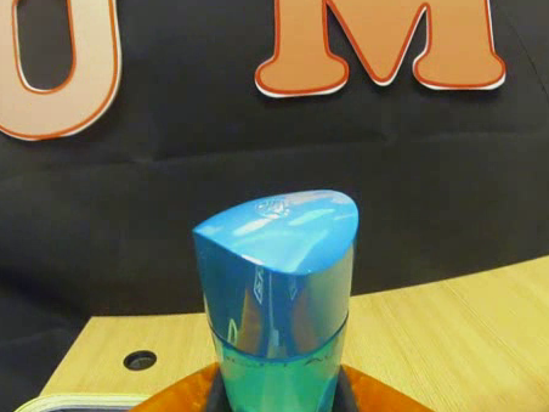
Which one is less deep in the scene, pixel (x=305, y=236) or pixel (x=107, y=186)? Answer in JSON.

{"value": "pixel (x=305, y=236)"}

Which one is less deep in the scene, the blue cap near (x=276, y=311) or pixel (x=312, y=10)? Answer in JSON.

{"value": "blue cap near (x=276, y=311)"}

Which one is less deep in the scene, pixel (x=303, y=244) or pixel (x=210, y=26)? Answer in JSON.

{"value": "pixel (x=303, y=244)"}

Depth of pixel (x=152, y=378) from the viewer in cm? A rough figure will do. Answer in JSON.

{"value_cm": 51}

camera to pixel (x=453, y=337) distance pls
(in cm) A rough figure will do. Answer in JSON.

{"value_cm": 53}

